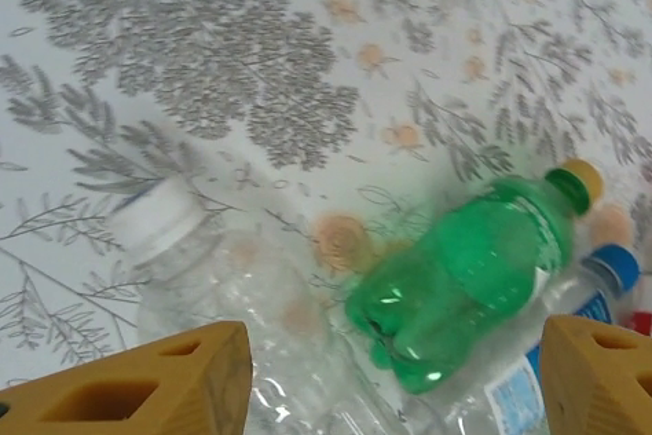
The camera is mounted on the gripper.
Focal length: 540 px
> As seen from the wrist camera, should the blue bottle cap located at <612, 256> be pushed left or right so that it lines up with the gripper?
left
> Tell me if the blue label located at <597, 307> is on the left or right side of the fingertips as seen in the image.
right
